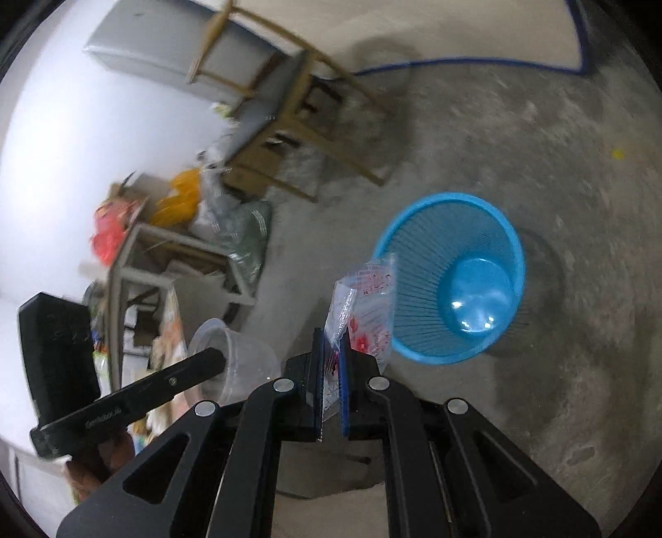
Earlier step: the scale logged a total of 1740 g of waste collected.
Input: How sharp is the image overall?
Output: The image is somewhat soft and grainy, with blur in the cluttered background.
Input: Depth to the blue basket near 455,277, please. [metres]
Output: Approx. 0.51 m
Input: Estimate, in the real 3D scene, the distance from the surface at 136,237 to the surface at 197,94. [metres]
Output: Approx. 1.18 m
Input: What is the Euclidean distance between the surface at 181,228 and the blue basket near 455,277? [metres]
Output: Approx. 1.78 m
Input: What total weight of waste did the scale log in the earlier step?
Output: 1740 g
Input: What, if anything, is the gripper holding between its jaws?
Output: It is holding a crinkled, clear plastic wrapper with red markings.
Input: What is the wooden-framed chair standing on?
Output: The grey concrete floor
